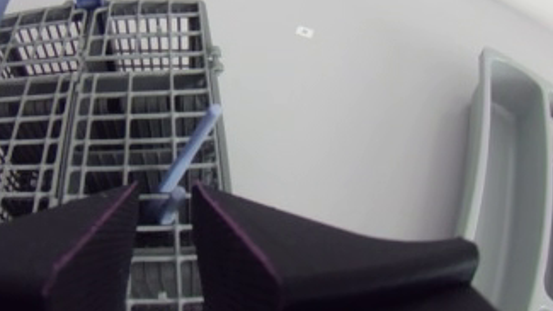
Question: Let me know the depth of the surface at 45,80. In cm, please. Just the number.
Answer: 17.8

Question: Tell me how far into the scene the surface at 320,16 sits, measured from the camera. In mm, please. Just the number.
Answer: 432

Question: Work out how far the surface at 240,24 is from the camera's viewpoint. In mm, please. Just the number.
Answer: 403

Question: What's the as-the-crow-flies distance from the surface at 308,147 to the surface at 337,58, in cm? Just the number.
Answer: 11.9

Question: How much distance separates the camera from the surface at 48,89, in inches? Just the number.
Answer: 7.0

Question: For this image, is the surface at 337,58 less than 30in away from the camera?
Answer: Yes

